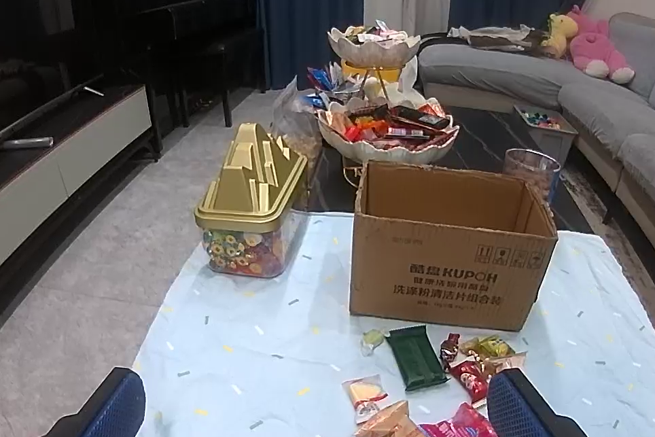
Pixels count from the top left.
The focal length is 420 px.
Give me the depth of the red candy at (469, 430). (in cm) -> 36
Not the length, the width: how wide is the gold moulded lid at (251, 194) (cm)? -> 10
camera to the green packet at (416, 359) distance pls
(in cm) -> 46
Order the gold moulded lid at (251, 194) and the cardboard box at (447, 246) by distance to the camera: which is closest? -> cardboard box
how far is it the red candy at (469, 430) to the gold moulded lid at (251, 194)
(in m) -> 0.38
